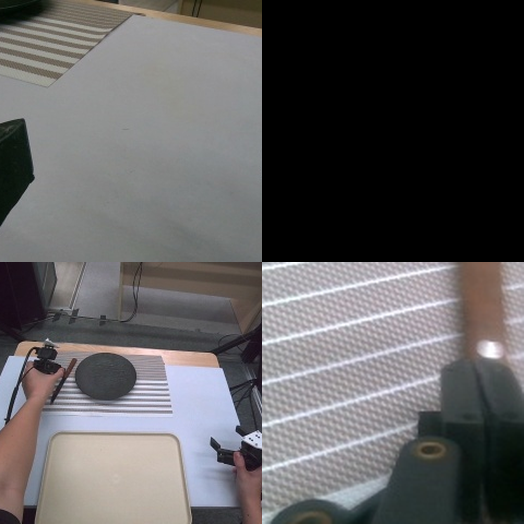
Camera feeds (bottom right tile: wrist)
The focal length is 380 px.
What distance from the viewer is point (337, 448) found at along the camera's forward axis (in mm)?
117

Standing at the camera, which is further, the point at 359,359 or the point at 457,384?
the point at 359,359

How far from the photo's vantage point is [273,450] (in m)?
0.117

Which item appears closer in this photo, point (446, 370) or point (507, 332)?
point (446, 370)

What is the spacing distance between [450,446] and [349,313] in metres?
0.070

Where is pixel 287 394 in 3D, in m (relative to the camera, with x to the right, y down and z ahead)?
(-0.032, 0.000, 0.121)

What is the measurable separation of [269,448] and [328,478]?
2.0cm

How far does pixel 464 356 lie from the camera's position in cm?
12.7

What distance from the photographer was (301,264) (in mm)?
133

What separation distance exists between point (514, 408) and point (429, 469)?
2.5 centimetres

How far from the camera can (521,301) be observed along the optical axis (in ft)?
0.437

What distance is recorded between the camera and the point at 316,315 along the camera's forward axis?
12.8 centimetres

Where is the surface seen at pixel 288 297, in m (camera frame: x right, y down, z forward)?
(-0.034, -0.032, 0.130)

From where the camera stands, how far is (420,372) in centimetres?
12.5

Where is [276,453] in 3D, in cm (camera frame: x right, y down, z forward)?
(-3.4, 1.8, 11.6)

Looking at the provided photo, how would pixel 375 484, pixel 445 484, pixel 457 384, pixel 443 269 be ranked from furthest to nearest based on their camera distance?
1. pixel 443 269
2. pixel 375 484
3. pixel 457 384
4. pixel 445 484

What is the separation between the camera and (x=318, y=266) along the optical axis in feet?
0.437

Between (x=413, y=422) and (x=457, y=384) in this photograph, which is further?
(x=413, y=422)

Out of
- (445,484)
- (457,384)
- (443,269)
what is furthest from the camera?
(443,269)

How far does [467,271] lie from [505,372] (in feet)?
0.187

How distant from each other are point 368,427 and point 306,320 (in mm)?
42

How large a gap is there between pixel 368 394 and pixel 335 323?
2.7 centimetres

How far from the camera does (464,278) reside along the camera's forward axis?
5.29 inches
